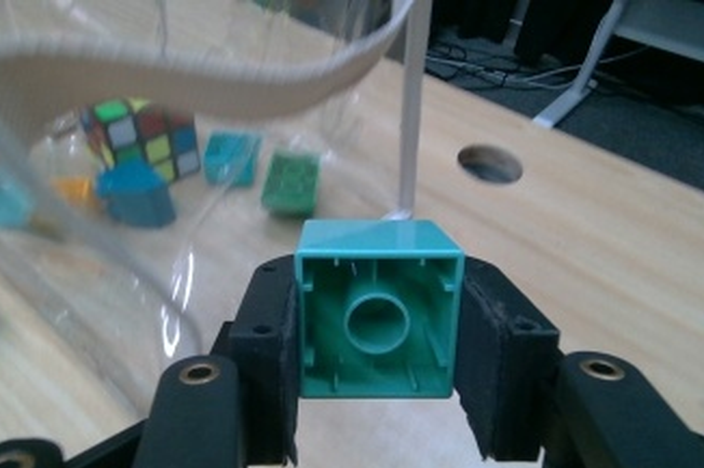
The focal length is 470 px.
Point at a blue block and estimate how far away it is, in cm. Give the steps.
Position in the image: (232, 154)
Edges: (204, 158), (255, 158)
Size in pixels = 255 - 204 = 51 px
Real size ≈ 3.5 cm
Distance = focal length × real size / size in pixels = 470 × 3.5 / 51 = 32.3 cm
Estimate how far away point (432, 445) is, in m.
0.211
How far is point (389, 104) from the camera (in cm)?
40.3
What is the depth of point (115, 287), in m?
0.255
